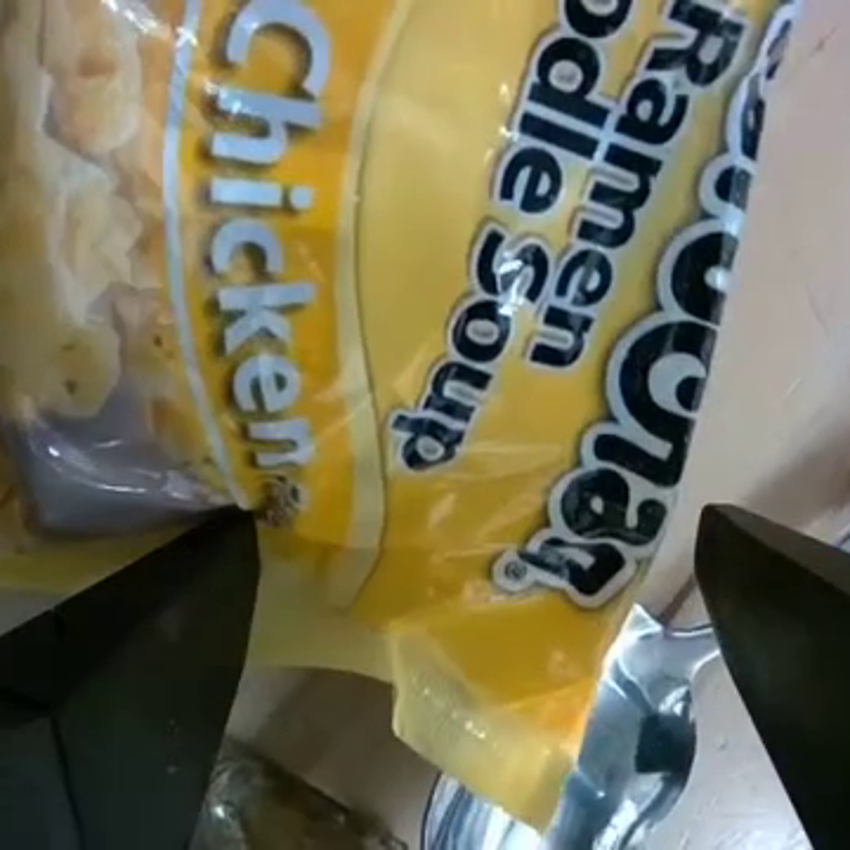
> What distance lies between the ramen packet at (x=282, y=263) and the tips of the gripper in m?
0.051 m
